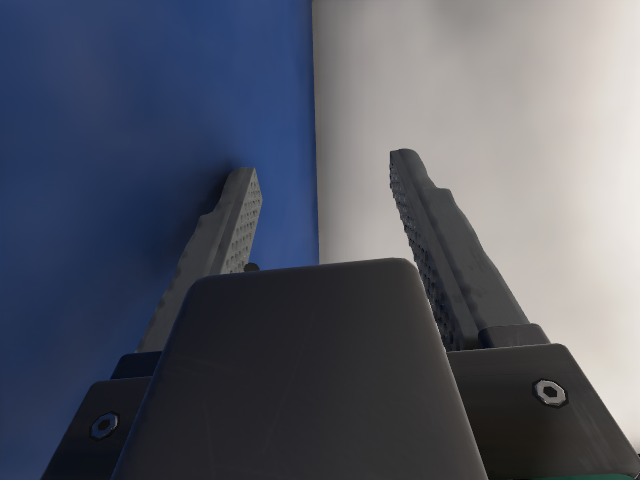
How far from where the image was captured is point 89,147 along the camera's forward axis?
10.1 centimetres

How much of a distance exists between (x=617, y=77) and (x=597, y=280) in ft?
0.371

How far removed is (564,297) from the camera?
237mm

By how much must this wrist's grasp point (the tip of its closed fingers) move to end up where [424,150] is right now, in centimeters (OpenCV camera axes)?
(6.4, -2.9, 7.4)

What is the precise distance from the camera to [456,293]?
0.290 ft

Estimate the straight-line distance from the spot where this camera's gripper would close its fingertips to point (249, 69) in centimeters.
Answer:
6.1

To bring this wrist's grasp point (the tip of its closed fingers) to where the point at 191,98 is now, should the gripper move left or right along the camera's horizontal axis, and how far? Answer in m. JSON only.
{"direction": "left", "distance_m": 0.048}

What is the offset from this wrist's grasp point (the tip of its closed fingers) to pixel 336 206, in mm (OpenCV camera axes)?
(10, 4, 103)

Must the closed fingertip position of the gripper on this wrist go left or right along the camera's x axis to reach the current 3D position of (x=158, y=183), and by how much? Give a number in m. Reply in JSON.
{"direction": "left", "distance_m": 0.054}

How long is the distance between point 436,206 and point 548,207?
0.482 ft

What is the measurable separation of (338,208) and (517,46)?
0.460ft

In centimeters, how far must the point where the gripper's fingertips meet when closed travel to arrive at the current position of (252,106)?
4.9

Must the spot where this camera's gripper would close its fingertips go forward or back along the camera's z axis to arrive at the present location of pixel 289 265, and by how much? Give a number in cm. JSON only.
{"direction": "forward", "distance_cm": 6.6}

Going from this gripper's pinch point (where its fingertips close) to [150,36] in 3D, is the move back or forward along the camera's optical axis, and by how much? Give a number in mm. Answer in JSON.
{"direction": "back", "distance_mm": 48}

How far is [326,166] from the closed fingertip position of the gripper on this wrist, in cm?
10.1

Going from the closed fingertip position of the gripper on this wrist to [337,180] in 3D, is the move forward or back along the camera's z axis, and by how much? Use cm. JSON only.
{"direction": "forward", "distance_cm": 9.8}

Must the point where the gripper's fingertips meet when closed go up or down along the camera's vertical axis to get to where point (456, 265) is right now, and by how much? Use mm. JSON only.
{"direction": "down", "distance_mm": 34}

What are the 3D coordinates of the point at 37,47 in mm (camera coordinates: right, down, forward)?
(-64, -44, 87)

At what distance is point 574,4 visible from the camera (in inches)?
7.78

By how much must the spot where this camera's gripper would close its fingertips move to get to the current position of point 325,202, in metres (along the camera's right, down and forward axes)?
(0.002, 0.001, 0.105)
